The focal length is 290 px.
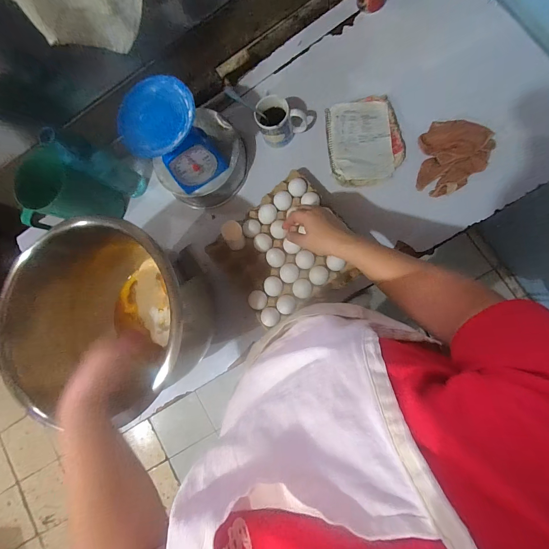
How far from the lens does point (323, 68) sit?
77.7 centimetres

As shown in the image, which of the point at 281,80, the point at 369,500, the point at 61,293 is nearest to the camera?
the point at 369,500

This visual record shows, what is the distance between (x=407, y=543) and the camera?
145 millimetres

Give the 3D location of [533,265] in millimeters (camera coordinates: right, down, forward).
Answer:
(1078, -38, 1195)

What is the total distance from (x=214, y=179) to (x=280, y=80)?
13.96 inches

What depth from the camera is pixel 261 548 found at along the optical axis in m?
0.185

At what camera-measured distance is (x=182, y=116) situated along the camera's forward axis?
1.823 ft

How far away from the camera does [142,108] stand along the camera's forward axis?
1.874ft

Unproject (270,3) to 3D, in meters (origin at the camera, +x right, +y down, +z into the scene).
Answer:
(-0.009, -0.645, 0.685)

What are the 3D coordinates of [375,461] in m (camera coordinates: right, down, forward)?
(0.063, 0.117, 0.180)

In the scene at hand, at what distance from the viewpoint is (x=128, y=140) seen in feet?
1.845

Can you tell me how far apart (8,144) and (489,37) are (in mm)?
1208

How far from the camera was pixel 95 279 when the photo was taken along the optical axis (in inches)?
28.28

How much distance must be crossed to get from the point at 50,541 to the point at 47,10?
8.282ft

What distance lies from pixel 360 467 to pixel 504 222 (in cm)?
147.2

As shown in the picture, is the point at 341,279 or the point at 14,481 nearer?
the point at 341,279

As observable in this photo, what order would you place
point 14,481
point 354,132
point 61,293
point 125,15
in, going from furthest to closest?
point 14,481
point 354,132
point 61,293
point 125,15

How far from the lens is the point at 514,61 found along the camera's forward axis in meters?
0.654

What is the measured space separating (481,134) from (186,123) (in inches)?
24.78

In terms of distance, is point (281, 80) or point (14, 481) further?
point (14, 481)

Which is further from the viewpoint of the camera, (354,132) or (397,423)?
(354,132)

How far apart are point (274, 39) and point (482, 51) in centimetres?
50.8

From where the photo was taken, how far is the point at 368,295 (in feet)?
2.118
